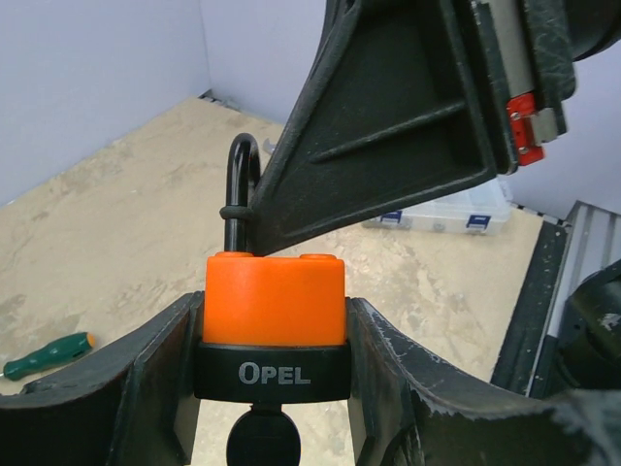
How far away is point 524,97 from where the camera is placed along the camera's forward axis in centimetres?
11.6

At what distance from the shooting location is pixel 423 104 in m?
0.130

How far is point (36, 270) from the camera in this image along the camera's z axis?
0.531m

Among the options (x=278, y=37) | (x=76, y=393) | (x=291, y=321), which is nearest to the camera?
(x=76, y=393)

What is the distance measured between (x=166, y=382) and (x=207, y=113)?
31.15 inches

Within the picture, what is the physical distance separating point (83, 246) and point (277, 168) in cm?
52.5

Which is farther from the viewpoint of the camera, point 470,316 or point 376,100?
point 470,316

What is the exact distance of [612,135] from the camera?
1.829 ft

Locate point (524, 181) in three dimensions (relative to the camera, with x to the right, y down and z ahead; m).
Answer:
(0.337, -0.082, 0.663)

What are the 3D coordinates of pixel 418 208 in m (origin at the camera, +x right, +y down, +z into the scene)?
(0.149, -0.034, 0.581)

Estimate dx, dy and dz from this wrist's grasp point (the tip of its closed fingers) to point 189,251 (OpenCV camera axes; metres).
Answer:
(-0.152, 0.000, 0.412)

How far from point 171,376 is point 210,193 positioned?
1.860 ft

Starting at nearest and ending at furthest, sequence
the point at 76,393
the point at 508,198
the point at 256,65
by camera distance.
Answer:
1. the point at 76,393
2. the point at 508,198
3. the point at 256,65

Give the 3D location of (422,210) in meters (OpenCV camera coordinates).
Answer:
(0.154, -0.031, 0.579)

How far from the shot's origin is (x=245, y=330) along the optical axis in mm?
117

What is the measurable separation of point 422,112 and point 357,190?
31 millimetres

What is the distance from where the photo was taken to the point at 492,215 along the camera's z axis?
562mm

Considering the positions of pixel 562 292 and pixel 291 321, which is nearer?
pixel 291 321

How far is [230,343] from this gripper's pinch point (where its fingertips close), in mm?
33

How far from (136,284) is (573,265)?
569 mm

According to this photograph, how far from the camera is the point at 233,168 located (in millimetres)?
135

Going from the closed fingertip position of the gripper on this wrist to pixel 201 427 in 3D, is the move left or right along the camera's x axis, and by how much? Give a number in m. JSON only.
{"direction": "left", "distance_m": 0.094}

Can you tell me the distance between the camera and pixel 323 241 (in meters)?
0.580

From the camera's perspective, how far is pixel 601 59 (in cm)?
51.5

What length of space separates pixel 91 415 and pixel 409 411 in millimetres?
52

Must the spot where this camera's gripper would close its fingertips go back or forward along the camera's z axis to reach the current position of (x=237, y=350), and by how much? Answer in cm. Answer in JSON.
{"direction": "back", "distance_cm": 3.3}

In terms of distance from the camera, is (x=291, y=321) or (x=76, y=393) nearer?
(x=76, y=393)
